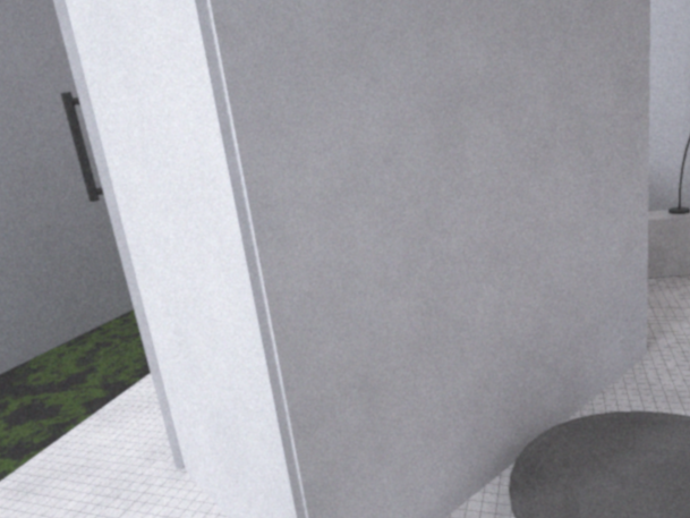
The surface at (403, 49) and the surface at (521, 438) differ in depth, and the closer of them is the surface at (403, 49).
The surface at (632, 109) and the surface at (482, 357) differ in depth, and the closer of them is the surface at (482, 357).
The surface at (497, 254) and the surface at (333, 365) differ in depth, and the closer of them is the surface at (333, 365).
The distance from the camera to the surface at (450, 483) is 407 millimetres.
